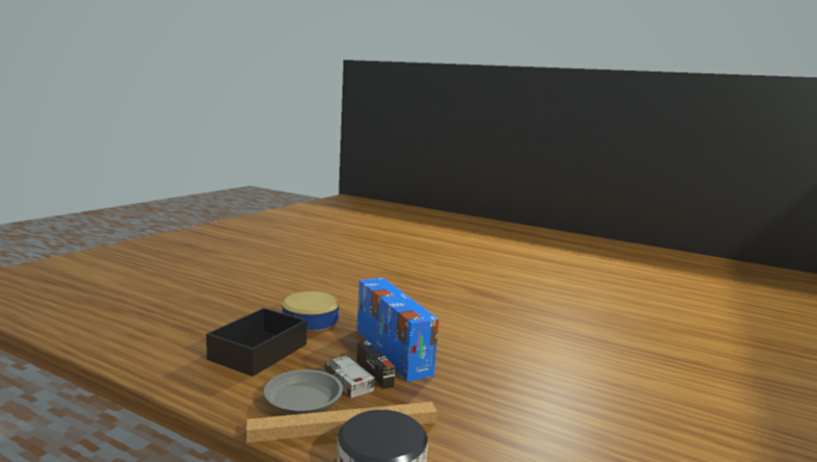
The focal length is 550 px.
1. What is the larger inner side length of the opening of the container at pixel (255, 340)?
approx. 4.0 inches
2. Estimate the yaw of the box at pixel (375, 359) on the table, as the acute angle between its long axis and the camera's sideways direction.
approx. 61°
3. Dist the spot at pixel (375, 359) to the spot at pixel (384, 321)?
approx. 2.6 inches
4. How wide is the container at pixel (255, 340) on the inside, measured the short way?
approx. 2.8 inches
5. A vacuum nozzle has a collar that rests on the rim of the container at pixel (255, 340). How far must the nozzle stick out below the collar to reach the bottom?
approx. 1.3 inches
